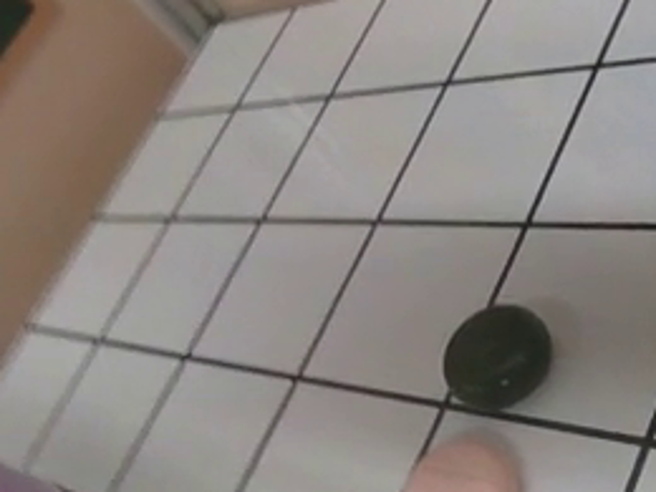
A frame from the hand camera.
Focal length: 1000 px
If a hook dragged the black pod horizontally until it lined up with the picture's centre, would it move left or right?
Left
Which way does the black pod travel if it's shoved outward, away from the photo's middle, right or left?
Right
